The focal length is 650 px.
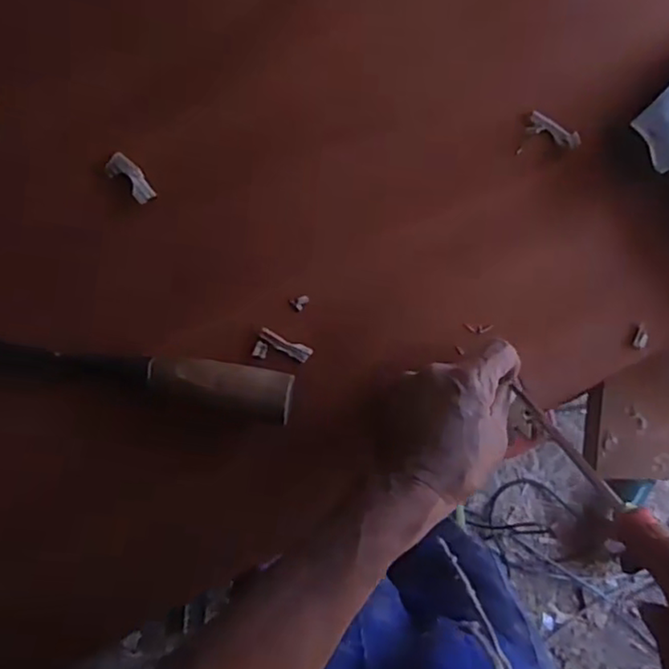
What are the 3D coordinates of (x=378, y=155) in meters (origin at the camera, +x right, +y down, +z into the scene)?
(0.035, -0.142, 0.506)

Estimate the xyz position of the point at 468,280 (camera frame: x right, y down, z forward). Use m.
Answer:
(0.110, -0.045, 0.529)

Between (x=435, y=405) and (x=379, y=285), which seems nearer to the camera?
(x=435, y=405)

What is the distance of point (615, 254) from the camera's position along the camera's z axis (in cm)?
50.5

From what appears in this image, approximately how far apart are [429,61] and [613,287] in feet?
0.749

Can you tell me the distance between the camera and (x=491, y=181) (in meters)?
0.517

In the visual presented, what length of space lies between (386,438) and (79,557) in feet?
1.426

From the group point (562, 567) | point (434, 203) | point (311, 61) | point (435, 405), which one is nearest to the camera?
point (435, 405)

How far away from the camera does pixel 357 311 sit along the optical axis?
519 millimetres

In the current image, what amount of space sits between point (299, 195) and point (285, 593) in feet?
0.914

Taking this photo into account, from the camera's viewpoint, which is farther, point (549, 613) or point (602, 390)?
point (549, 613)

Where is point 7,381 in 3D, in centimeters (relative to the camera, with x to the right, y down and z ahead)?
(-31.4, 4.5, 62.4)

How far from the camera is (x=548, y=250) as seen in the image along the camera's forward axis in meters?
0.518

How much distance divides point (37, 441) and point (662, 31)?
0.667 meters

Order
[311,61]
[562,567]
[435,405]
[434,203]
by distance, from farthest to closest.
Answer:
1. [562,567]
2. [434,203]
3. [311,61]
4. [435,405]

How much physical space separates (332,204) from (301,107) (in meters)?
0.076

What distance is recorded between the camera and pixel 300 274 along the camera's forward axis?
0.497m

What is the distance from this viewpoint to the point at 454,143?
513 mm

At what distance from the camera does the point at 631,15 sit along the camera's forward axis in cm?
47.3

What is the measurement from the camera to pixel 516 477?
1281 millimetres

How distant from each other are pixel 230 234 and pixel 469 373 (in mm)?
194

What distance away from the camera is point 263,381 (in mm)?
458

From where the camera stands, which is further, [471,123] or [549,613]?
[549,613]
